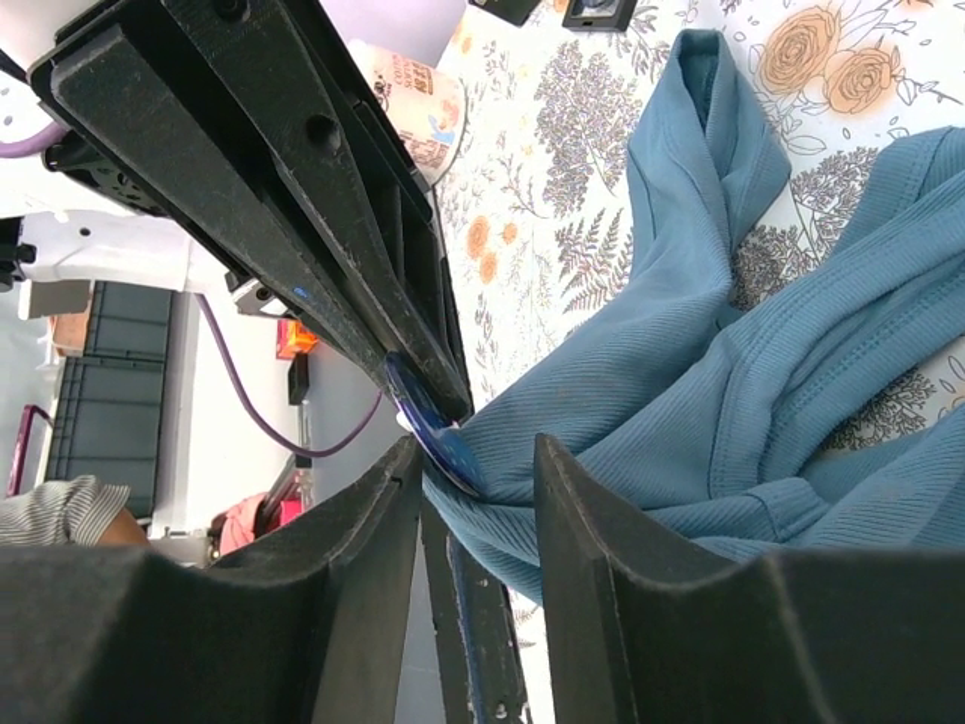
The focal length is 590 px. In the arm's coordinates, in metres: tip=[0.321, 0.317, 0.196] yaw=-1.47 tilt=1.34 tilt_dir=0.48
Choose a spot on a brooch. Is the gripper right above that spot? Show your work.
Brooch: at (441, 435)
Spot straight below the gripper: (828, 472)
Error right in the picture ≈ -0.006 m
Error up in the picture ≈ 0.003 m
Picture right, in the arm's axes = (cos(yaw), sin(yaw)) = (cos(-1.47), sin(-1.47)) = (0.101, -0.995)
Picture up, in the arm's axes = (-sin(yaw), cos(yaw)) = (0.995, 0.101)
Move = error right · picture right + error up · picture up = -0.006 · (0.101, -0.995) + 0.003 · (0.995, 0.101) = (0.002, 0.006) m
Goal = tip + move = (0.321, 0.317) + (0.002, 0.006) = (0.323, 0.323) m
Length of the move = √(0.002² + 0.006²) = 0.006 m
Lined up (within 0.02 m)? 0.006 < 0.02, so yes
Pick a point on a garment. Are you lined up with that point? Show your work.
Garment: at (784, 334)
Spot straight below the gripper: (828, 472)
Error right in the picture ≈ 0.006 m (measured parallel to the ground, though from here the point appears left of the landing spot)
Error up in the picture ≈ 0.051 m
Picture right, in the arm's axes = (cos(yaw), sin(yaw)) = (cos(-1.47), sin(-1.47)) = (0.101, -0.995)
Picture up, in the arm's axes = (-sin(yaw), cos(yaw)) = (0.995, 0.101)
Move = error right · picture right + error up · picture up = 0.006 · (0.101, -0.995) + 0.051 · (0.995, 0.101) = (0.051, -0.001) m
Goal = tip + move = (0.321, 0.317) + (0.051, -0.001) = (0.372, 0.316) m
Length of the move = √(0.051² + (-0.001)²) = 0.051 m
Lined up (within 0.02 m)? 0.051 ≥ 0.02, so no
